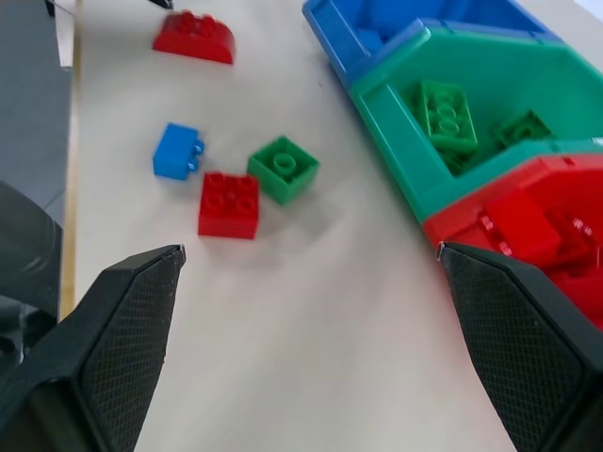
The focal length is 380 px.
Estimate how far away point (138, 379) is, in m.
0.071
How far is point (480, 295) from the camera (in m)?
0.084
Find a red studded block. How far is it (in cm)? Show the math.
Pixel: (229, 211)
Opposite edges: (227, 236), (232, 175)
Size in the image = √((232 − 227)² + (236 − 175)²) = 61 px
Physical size ≈ 3.4 cm
Depth = focal length × physical size / size in the image = 380 × 3.4 / 61 = 21.2 cm
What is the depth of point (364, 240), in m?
0.224
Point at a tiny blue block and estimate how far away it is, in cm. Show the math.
Pixel: (181, 148)
Opposite edges: (158, 146), (198, 158)
Size in the image = √((198 − 158)² + (158 − 146)²) = 42 px
Physical size ≈ 2.3 cm
Depth = focal length × physical size / size in the image = 380 × 2.3 / 42 = 20.8 cm
